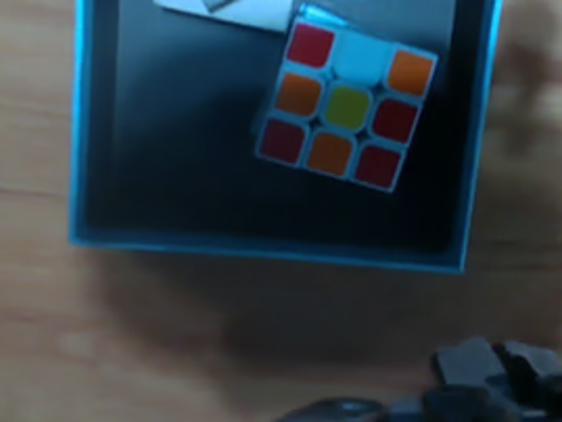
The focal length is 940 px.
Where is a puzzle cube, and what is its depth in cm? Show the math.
Location: (356, 78)
Endpoints: (276, 80), (416, 124)
Size in pixels = sqrt((416 - 276)^2 + (124 - 80)^2) = 147 px
Physical size ≈ 5.4 cm
Distance from the camera = focal length * physical size / size in pixels = 940 * 5.4 / 147 = 34.5 cm
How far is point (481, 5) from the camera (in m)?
0.350
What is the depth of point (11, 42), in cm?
39.9
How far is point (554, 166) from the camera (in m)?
0.425
